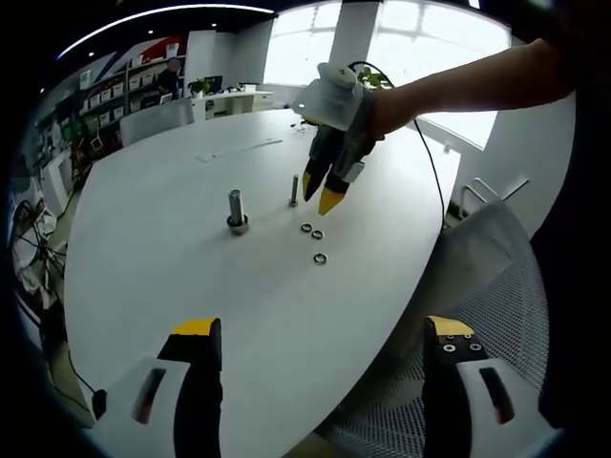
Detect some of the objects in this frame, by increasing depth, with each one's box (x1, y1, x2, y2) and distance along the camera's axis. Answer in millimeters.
1. large metal bolt: [229, 189, 243, 226]; 258 mm
2. white desk: [65, 110, 442, 458]; 278 mm
3. metal ring: [313, 253, 327, 265]; 283 mm
4. green potted plant: [357, 67, 392, 91]; 717 mm
5. green potted plant: [188, 78, 210, 98]; 2173 mm
6. white desk: [192, 91, 273, 121]; 2663 mm

